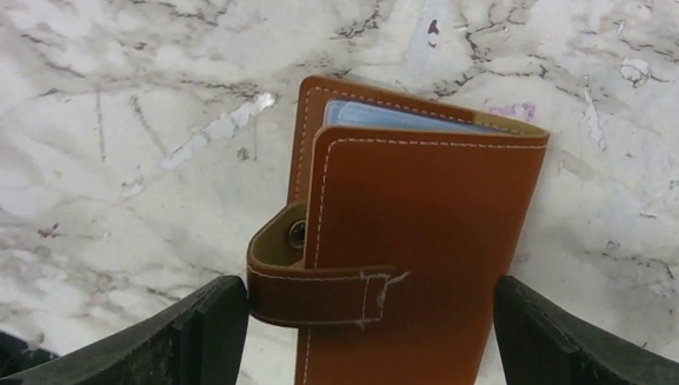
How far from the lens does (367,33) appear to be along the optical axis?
169 millimetres

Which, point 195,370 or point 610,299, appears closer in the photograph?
point 195,370

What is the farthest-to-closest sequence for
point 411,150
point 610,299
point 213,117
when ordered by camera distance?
point 213,117, point 610,299, point 411,150

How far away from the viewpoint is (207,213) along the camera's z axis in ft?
0.70

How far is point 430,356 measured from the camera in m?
0.17

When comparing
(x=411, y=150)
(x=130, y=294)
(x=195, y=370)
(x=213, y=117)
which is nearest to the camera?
(x=195, y=370)

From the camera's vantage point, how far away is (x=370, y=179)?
0.14m

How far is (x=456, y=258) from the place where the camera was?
0.519 ft

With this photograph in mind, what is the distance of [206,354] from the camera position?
11.6 centimetres

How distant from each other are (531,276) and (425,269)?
0.152 ft

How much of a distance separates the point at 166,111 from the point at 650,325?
0.20m

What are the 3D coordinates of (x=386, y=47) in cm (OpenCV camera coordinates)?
(1.6, -4.7, 16.8)

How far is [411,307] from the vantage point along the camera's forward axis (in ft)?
0.53

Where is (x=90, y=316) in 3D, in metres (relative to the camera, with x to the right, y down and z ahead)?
(-0.123, 0.062, 0.261)

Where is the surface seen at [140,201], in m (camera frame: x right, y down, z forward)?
(-0.084, 0.004, 0.225)

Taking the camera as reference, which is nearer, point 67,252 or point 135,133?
point 135,133

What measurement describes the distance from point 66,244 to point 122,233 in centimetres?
3.5

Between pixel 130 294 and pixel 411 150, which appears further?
pixel 130 294

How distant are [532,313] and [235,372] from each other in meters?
0.08

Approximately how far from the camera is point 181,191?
0.22m

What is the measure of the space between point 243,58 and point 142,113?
5.1 cm

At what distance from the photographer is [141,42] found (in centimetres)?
19.9

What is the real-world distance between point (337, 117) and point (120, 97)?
0.10m
